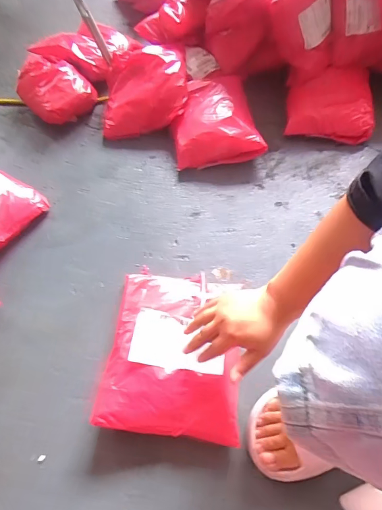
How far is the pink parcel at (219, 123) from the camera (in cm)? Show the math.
Opposite edges: (175, 159), (267, 145)
Physical span ≈ 19.6 cm
Span in the image = √((267 - 175)² + (159 - 145)²) = 93 px
Focal length ≈ 370 px
Distance = focal length · physical span / span in the image = 370 · 19.6 / 93 = 78.0 cm
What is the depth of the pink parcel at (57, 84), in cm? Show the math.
Opposite edges: (29, 53), (90, 112)
Physical span ≈ 19.3 cm
Span in the image = √((90 - 29)² + (112 - 53)²) = 85 px
Distance = focal length · physical span / span in the image = 370 · 19.3 / 85 = 84.0 cm
